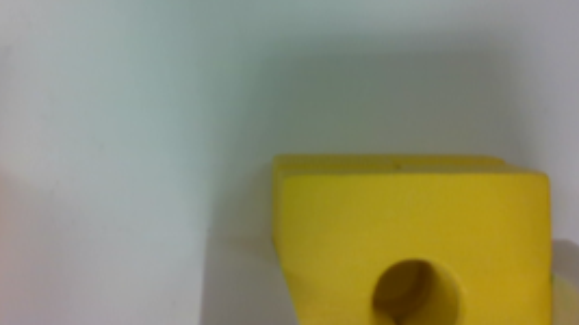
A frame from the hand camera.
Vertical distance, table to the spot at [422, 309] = 21 millimetres
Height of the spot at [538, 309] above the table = 33 millimetres
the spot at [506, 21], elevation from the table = 0 millimetres
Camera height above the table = 156 millimetres
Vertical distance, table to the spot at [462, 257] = 33 millimetres
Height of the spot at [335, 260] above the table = 32 millimetres
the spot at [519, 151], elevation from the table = 0 millimetres
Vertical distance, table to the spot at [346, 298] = 32 millimetres
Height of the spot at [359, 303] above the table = 32 millimetres
